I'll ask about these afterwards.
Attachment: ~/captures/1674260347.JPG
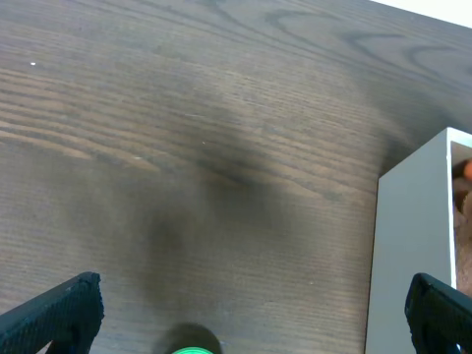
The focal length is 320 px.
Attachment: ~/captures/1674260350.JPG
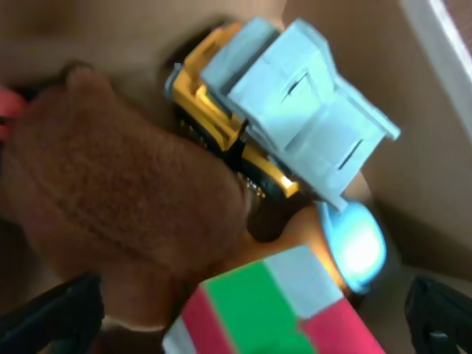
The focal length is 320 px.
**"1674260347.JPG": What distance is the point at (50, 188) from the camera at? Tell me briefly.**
Depth: 0.276 m.

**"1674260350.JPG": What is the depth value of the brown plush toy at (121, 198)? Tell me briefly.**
About 0.110 m from the camera.

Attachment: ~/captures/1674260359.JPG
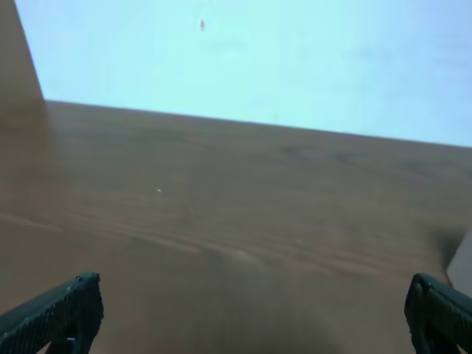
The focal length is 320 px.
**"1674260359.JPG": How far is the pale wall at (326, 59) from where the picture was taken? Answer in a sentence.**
It's 0.526 m away.

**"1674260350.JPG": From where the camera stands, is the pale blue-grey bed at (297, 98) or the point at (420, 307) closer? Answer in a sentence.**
The point at (420, 307) sits closer.

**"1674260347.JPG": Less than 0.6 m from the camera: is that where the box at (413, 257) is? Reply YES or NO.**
YES.

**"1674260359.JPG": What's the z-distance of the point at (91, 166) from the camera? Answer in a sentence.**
The camera is 0.463 m from the point at (91, 166).

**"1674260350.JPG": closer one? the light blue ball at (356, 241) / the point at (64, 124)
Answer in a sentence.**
Pretty sure it's the point at (64, 124).

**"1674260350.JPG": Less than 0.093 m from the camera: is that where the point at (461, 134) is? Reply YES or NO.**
NO.

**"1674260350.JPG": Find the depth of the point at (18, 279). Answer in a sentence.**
The depth is 0.140 m.

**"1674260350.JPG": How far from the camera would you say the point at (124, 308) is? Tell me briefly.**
0.110 m from the camera.

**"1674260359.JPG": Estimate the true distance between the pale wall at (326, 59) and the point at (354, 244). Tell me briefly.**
Around 0.326 m, point to point.

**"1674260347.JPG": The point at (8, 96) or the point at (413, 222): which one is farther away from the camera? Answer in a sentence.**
The point at (8, 96) is deeper.

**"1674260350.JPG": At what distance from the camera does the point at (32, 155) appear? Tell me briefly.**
Approximately 0.108 m.

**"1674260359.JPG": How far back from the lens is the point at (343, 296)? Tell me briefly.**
Estimated at 0.286 m.

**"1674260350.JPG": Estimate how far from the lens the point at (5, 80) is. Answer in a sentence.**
It's 0.135 m away.

